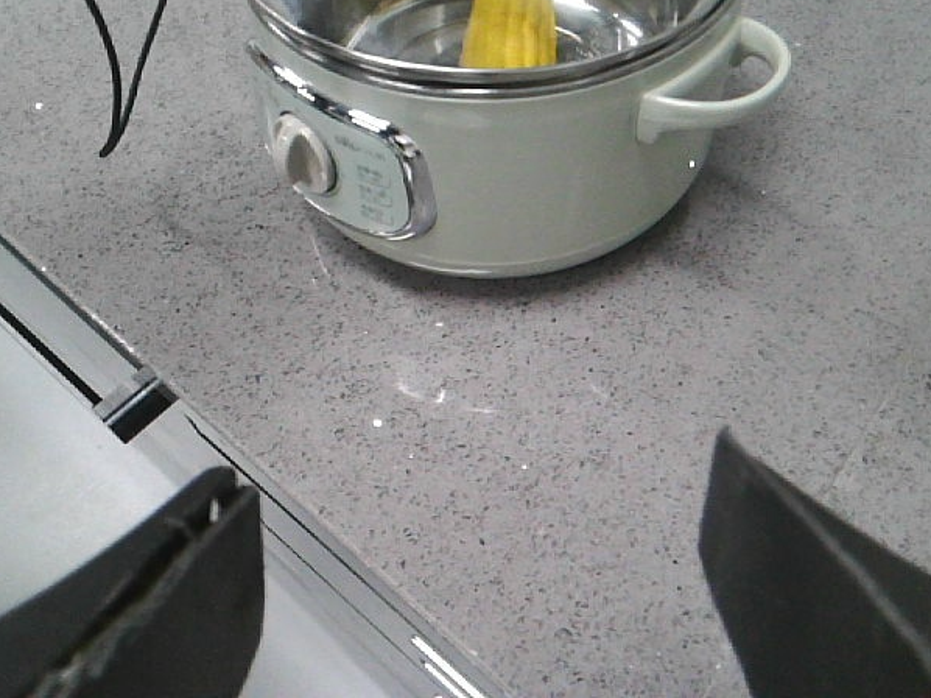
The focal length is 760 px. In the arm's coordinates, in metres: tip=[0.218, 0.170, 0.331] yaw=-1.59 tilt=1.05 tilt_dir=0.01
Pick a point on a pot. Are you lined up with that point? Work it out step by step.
Pot: at (455, 169)
Where the gripper would land, going straight down: below the picture
Error right in the picture ≈ -0.012 m
Error up in the picture ≈ 0.203 m
Picture right, in the arm's axes = (cos(yaw), sin(yaw)) = (cos(-1.59), sin(-1.59)) = (-0.019, -1.000)
Picture up, in the arm's axes = (-sin(yaw), cos(yaw)) = (1.000, -0.019)
Move = error right × picture right + error up × picture up = -0.012 × (-0.019, -1.000) + 0.203 × (1.000, -0.019) = (0.203, 0.008) m
New position = tip + move = (0.218, 0.170) + (0.203, 0.008) = (0.421, 0.178) m
Distance to move = √(0.203² + 0.008²) = 0.203 m
Lined up (within 0.02 m)? 0.203 ≥ 0.02, so no
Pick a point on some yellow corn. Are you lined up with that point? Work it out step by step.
Yellow corn: at (509, 27)
Where the gripper would land, going straight down: below the picture
Error right in the picture ≈ 0.016 m
Error up in the picture ≈ 0.308 m
Picture right, in the arm's axes = (cos(yaw), sin(yaw)) = (cos(-1.59), sin(-1.59)) = (-0.019, -1.000)
Picture up, in the arm's axes = (-sin(yaw), cos(yaw)) = (1.000, -0.019)
Move = error right × picture right + error up × picture up = 0.016 × (-0.019, -1.000) + 0.308 × (1.000, -0.019) = (0.308, -0.022) m
New position = tip + move = (0.218, 0.170) + (0.308, -0.022) = (0.526, 0.148) m
Distance to move = √(0.308² + (-0.022)²) = 0.309 m
Lined up (within 0.02 m)? 0.309 ≥ 0.02, so no
